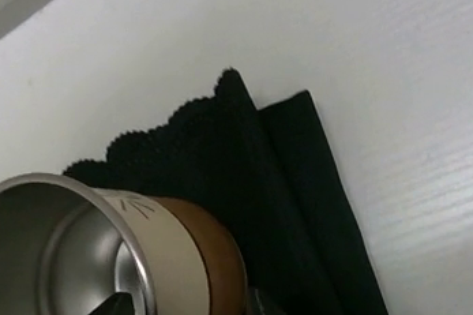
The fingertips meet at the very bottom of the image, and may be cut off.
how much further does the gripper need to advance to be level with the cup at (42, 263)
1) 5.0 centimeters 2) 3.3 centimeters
2
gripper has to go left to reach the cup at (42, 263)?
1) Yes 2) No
1
